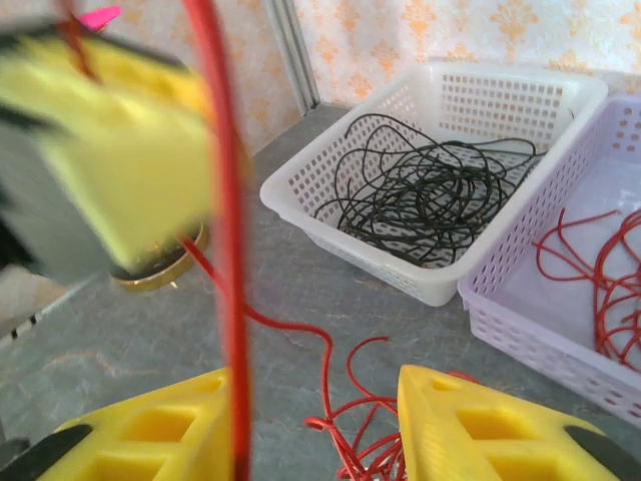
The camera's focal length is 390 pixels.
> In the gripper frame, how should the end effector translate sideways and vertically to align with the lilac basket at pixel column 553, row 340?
right 16.2 centimetres, then down 11.4 centimetres
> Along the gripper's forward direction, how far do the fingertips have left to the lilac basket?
roughly 14.8 centimetres
